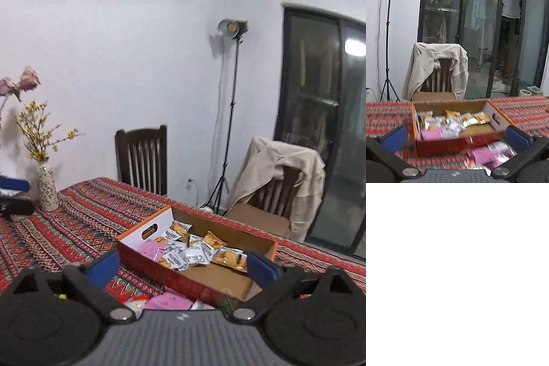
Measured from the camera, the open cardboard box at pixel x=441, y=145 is 419 mm away.
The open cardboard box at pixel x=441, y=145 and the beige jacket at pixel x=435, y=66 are 1026 mm apart.
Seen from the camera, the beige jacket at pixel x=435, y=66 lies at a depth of 1362 mm.
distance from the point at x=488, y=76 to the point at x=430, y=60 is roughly 1374 mm
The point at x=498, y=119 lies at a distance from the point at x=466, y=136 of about 206 mm.
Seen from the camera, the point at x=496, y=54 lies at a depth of 2337 mm.
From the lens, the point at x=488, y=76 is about 2489 mm away.
